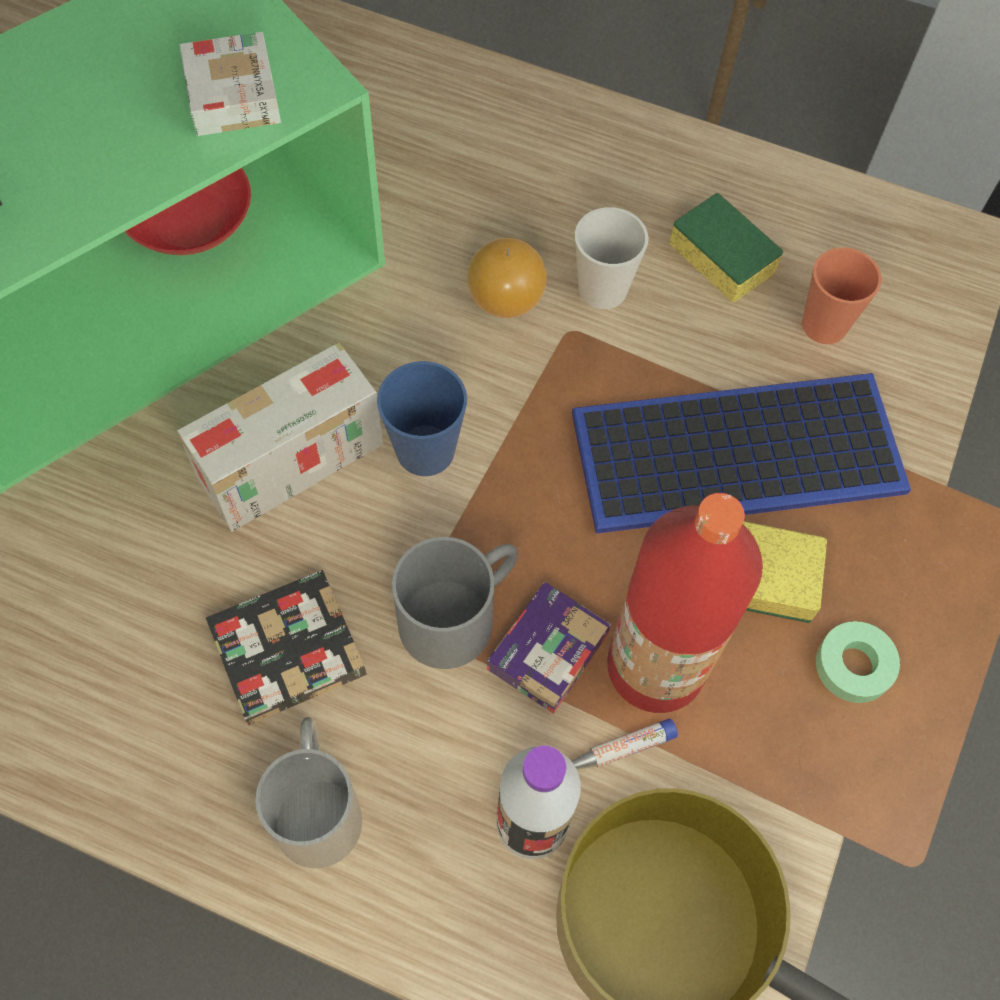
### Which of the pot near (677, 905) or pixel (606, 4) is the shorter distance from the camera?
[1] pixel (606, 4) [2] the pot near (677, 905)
2

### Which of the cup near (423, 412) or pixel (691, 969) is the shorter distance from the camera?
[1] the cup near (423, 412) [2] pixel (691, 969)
2

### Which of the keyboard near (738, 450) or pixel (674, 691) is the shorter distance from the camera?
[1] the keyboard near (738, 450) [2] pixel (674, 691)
2

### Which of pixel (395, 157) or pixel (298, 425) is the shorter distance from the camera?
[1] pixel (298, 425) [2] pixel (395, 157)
1

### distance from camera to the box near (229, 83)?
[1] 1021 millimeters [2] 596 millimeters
1

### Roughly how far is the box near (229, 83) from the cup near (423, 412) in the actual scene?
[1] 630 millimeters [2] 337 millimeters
2

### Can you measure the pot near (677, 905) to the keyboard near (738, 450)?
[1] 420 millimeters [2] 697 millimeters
1

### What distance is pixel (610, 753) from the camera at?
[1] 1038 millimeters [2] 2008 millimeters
1

